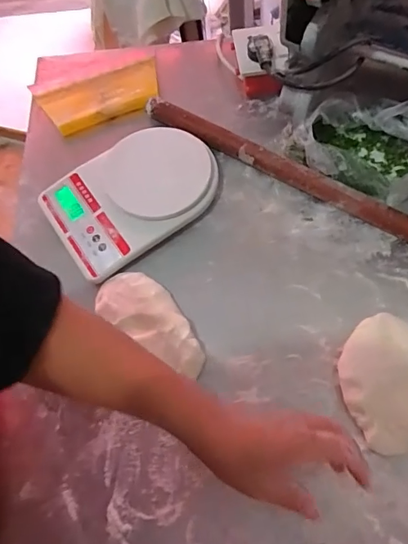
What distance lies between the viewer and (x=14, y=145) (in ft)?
3.700

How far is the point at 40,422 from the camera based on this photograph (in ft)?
1.701

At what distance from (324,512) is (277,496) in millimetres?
132

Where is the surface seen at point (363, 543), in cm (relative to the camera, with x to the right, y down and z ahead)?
(15.2, 25.3, 44.3)

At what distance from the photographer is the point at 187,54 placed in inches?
28.19

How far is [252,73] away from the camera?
60.5cm

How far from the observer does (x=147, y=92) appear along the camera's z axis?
65.3 cm

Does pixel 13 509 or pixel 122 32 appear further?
pixel 122 32

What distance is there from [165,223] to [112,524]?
12.60 inches

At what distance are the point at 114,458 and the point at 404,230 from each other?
0.416 metres

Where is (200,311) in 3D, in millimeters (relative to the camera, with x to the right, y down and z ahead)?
(-2, 45, 543)

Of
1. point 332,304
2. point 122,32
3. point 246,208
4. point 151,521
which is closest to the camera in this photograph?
point 151,521

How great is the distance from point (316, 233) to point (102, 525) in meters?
0.392

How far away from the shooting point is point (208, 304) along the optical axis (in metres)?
0.545

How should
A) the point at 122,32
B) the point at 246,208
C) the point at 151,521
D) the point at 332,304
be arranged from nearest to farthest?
the point at 151,521 → the point at 332,304 → the point at 246,208 → the point at 122,32

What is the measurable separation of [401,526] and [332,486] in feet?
0.232

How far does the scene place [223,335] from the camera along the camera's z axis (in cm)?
52.9

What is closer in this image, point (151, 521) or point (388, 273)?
point (151, 521)

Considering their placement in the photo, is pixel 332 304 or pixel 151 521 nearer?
pixel 151 521

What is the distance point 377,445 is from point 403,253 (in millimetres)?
223

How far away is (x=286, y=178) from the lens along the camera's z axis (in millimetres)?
571

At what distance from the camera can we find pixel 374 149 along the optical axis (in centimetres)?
58.8

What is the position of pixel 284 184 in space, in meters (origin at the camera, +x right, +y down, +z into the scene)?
(0.110, -0.119, 0.589)
